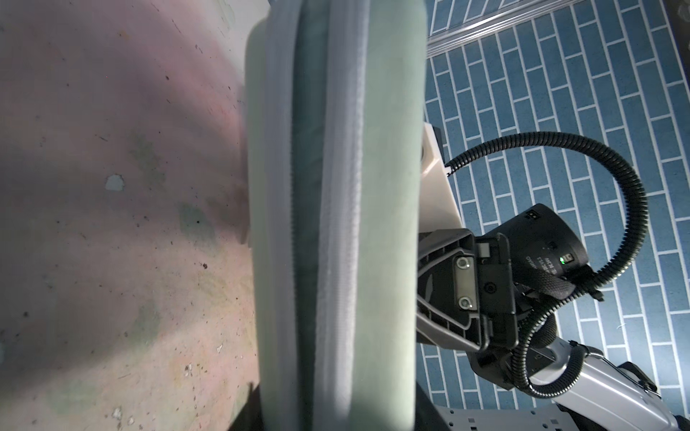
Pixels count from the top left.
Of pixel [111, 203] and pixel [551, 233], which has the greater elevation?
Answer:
pixel [551, 233]
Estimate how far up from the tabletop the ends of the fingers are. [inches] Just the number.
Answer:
5.0
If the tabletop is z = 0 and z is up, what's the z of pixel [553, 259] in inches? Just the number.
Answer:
10.3
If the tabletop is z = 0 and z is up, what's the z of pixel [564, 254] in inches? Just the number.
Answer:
10.6
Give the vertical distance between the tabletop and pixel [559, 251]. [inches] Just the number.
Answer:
10.5
